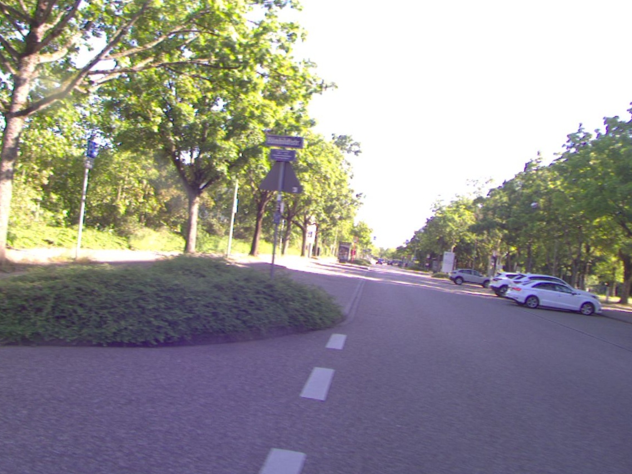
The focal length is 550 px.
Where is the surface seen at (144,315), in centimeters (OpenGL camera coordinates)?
(-230, -101, -721)

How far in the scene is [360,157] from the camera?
4446 cm

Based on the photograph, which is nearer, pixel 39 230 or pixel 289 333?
pixel 289 333

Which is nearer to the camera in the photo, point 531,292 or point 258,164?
point 258,164

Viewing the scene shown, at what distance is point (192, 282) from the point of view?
846cm

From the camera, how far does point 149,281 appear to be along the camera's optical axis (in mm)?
7726

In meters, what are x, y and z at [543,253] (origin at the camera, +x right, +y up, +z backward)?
(27.34, -1.92, -67.60)

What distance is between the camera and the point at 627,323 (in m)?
25.3

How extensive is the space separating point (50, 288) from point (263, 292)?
144 inches

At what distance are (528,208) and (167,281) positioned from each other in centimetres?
4595

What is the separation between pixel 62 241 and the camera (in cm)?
1713

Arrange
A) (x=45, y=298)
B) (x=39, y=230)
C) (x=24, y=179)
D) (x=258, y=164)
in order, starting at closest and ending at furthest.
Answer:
(x=45, y=298) → (x=39, y=230) → (x=24, y=179) → (x=258, y=164)

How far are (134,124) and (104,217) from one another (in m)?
3.97

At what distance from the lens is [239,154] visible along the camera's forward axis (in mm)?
22133

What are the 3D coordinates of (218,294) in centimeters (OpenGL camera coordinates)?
(-152, -86, -842)

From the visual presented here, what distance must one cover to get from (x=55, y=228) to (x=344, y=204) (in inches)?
1215

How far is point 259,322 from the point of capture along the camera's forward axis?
872 cm

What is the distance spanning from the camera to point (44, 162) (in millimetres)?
19068

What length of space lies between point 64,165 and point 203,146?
5.06 meters

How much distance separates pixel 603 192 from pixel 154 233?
2327 cm

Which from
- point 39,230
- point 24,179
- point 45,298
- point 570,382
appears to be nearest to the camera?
point 45,298

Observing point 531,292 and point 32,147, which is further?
point 531,292

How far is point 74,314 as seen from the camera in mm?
6738
